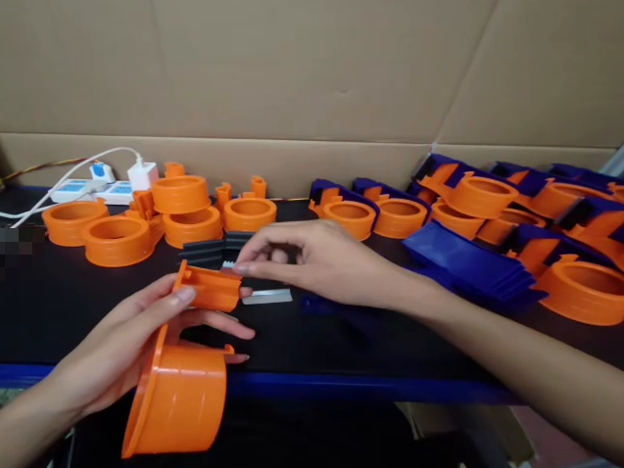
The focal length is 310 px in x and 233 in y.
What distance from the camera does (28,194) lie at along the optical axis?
448 mm

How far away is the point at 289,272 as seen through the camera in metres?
0.24

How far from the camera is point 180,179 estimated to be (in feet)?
1.29

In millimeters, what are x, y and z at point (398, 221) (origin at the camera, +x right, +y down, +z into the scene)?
(122, -25, 485)

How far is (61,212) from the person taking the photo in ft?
1.14

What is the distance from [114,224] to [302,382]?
300 millimetres

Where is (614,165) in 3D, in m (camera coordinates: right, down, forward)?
(0.483, -0.151, 0.586)

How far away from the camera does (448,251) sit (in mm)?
416

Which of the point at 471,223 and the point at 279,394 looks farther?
the point at 471,223

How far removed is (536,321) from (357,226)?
0.772 feet

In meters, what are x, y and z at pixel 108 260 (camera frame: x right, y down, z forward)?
(-0.245, 0.042, 0.347)

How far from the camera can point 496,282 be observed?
14.92 inches

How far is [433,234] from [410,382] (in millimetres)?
220

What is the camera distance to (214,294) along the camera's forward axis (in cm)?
26.3

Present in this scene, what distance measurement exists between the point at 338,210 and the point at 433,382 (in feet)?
0.90

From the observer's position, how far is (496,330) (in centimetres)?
24.8

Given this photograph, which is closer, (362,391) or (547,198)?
(362,391)

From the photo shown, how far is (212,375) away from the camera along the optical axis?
203 millimetres

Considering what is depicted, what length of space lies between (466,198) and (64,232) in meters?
0.54

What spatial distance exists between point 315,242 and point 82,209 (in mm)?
326
